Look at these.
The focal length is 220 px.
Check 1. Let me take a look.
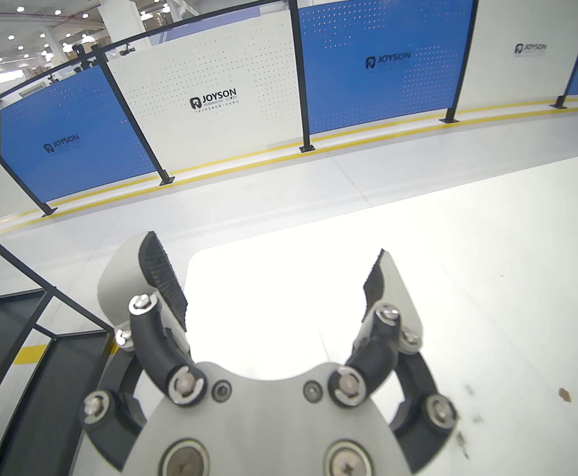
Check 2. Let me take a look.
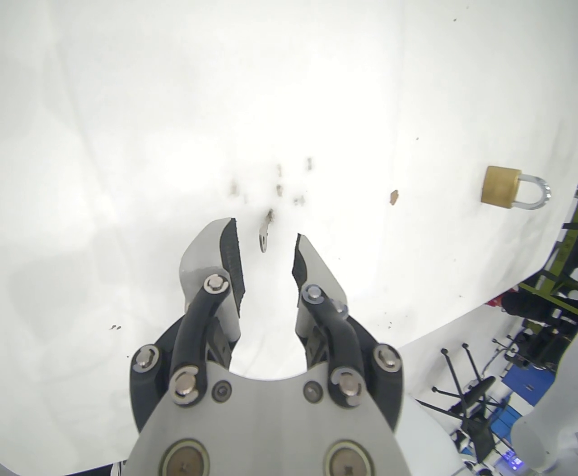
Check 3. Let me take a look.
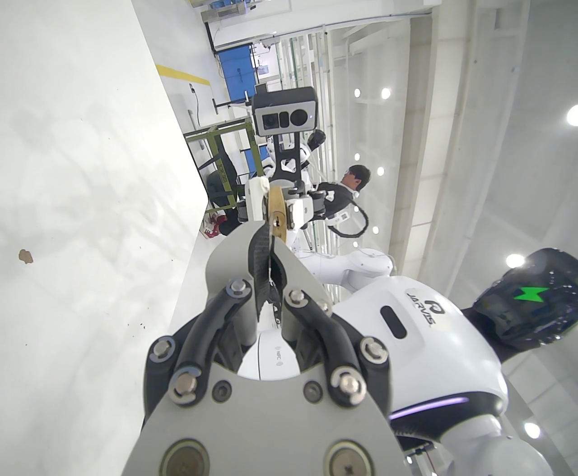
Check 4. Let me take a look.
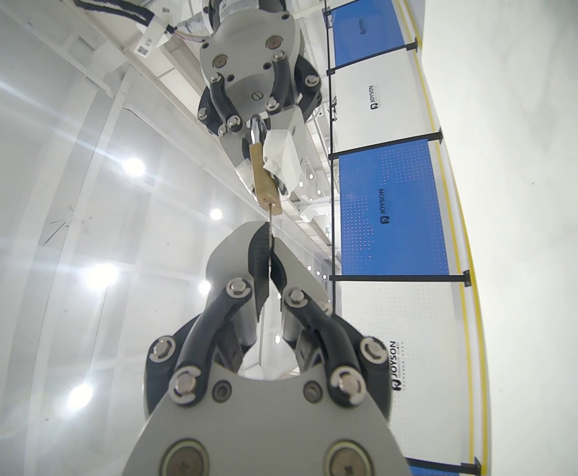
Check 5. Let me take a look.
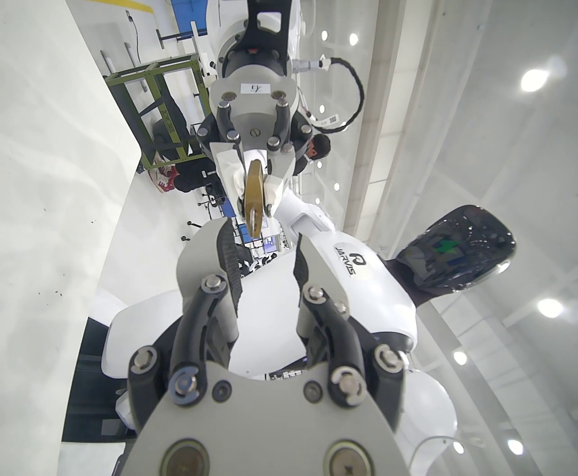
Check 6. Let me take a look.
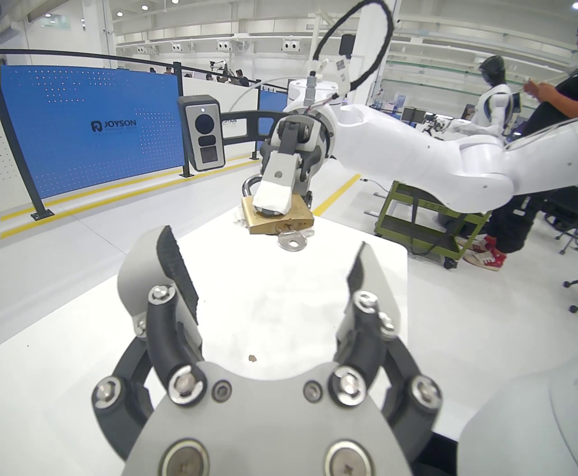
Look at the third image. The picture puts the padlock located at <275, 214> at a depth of 16 centimetres.
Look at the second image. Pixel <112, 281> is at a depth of 13 centimetres.
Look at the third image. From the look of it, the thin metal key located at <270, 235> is 13 centimetres from the camera.
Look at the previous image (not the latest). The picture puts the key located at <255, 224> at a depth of 15 centimetres.
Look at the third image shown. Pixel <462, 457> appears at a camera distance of 28 centimetres.
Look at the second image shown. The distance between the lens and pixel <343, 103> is 15 centimetres.
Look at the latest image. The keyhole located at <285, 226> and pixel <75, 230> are 199 centimetres apart.
